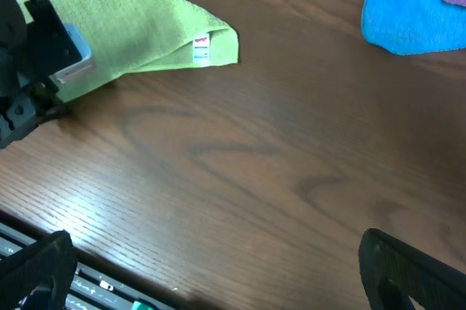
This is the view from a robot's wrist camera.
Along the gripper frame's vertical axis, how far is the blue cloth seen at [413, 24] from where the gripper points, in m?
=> up 0.057 m
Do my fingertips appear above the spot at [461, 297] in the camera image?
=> yes
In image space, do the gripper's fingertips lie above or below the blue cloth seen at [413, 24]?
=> below
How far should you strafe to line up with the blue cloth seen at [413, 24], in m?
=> right 0.258 m
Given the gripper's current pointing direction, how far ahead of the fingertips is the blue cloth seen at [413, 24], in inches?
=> 13.3 in
